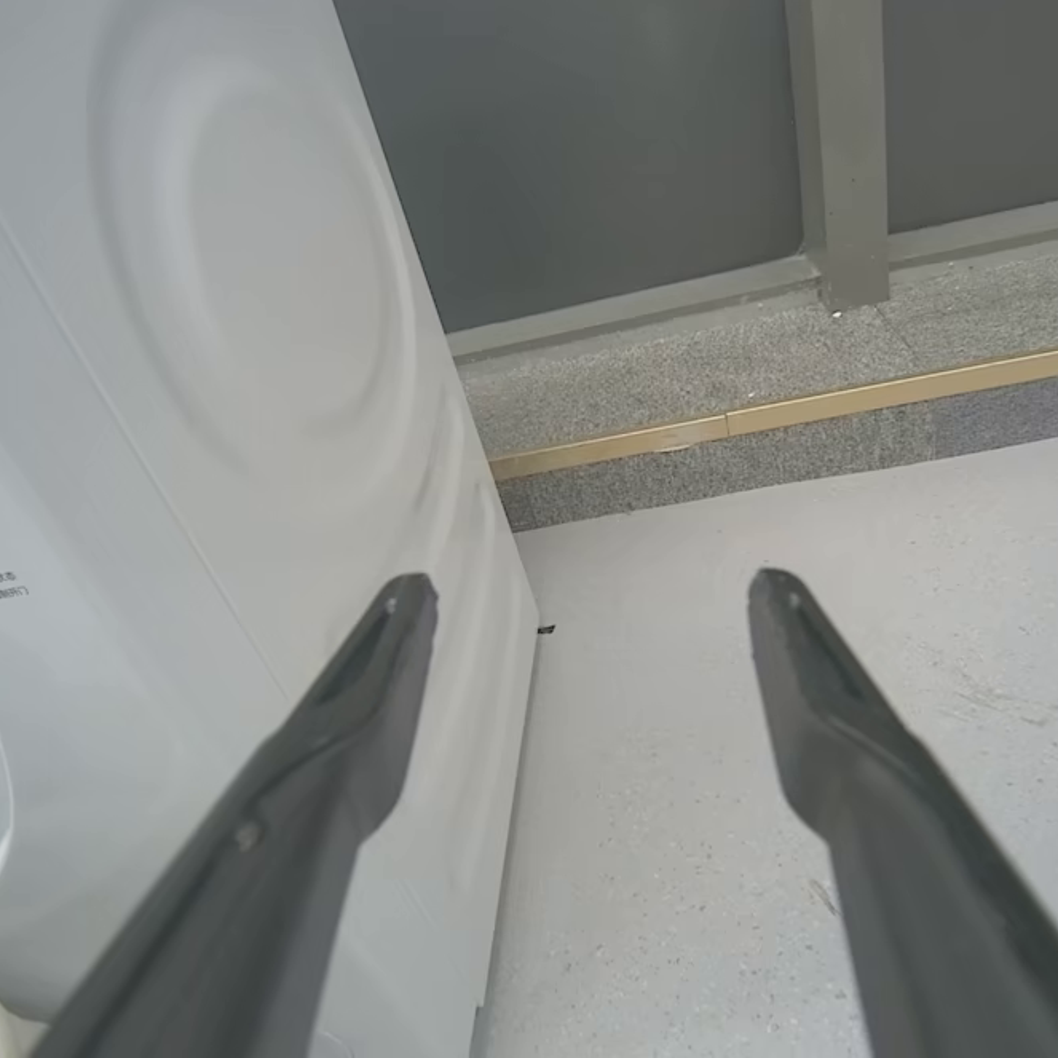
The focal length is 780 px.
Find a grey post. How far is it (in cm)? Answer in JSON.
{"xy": [833, 249], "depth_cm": 99.5}
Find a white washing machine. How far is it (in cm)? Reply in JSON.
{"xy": [26, 438], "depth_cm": 24.9}
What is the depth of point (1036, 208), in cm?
106.8
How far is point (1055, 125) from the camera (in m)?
1.012
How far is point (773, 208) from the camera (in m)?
1.062
